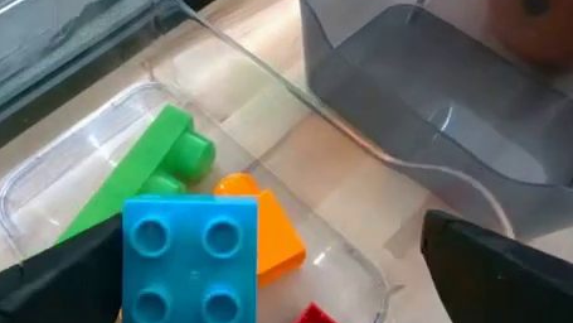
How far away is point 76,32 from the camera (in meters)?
0.306

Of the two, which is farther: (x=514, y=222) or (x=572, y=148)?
(x=572, y=148)

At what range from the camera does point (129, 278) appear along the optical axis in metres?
0.087

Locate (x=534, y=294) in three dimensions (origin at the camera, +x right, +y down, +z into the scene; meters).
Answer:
(0.043, 0.023, 0.075)

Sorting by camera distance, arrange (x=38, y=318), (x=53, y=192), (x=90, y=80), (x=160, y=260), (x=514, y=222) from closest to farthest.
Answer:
(x=38, y=318), (x=160, y=260), (x=514, y=222), (x=53, y=192), (x=90, y=80)

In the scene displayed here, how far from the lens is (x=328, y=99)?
0.914 ft

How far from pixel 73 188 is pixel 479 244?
0.244m

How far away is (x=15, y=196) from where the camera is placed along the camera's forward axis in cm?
25.1

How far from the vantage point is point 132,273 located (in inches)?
3.42

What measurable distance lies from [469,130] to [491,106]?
0.026 metres

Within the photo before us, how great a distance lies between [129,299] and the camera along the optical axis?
0.086 meters

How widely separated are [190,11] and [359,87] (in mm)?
168

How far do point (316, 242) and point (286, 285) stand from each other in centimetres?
3.0

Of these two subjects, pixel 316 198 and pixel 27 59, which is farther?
pixel 27 59

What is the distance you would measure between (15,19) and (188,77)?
170 millimetres

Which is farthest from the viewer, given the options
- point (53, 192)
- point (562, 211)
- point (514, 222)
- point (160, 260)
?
point (53, 192)

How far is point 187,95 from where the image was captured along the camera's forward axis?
0.951ft

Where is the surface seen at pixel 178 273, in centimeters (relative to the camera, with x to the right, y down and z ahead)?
(-2.4, 2.5, 8.8)

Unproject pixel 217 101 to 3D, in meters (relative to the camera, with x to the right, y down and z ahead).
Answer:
(-0.050, -0.043, 0.288)

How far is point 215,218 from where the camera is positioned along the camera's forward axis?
0.290 feet

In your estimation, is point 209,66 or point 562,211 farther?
point 209,66

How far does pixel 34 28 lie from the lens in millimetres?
318

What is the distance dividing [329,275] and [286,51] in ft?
0.553
